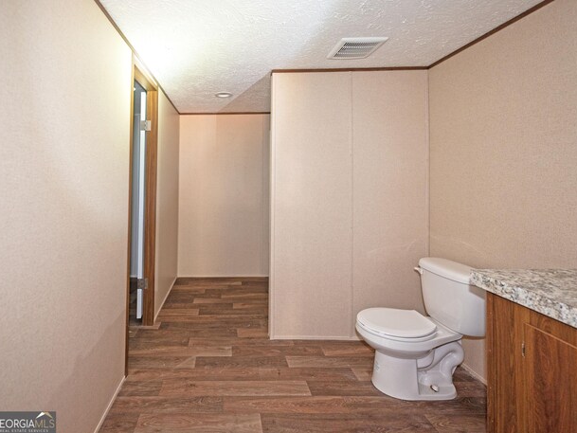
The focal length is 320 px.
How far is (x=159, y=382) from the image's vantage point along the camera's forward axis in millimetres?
2056

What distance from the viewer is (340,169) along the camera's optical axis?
8.64 feet

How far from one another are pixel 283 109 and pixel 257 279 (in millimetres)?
2566

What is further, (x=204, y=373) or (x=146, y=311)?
(x=146, y=311)

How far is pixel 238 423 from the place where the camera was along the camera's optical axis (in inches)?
66.5

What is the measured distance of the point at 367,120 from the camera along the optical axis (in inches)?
103

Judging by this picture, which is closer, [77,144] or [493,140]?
[77,144]

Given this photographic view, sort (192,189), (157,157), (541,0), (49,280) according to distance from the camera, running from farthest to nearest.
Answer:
(192,189) > (157,157) > (541,0) > (49,280)

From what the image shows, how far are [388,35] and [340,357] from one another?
2284mm

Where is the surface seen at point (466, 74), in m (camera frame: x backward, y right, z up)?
(-2.16, 1.23, 0.98)

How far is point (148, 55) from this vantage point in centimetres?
233

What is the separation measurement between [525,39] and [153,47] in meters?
2.29

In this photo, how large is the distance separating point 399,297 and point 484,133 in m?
1.40

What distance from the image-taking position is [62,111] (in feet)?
4.24

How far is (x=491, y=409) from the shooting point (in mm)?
1082

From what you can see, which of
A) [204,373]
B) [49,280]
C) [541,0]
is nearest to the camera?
[49,280]

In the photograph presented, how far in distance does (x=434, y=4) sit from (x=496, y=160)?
96 centimetres

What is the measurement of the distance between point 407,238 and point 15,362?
2.45 metres

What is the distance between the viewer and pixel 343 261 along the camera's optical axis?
2.64m

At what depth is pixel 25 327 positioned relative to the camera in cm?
107

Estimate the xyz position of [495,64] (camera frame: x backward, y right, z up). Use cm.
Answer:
(-192, 127, 93)

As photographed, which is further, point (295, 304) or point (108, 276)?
point (295, 304)

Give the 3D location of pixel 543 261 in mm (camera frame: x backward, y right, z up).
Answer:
(-1627, 1330, -237)
